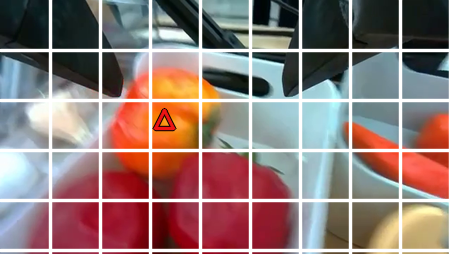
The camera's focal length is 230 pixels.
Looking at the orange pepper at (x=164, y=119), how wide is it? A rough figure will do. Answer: roughly 55 millimeters
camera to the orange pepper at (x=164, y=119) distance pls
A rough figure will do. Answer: roughly 140 millimeters
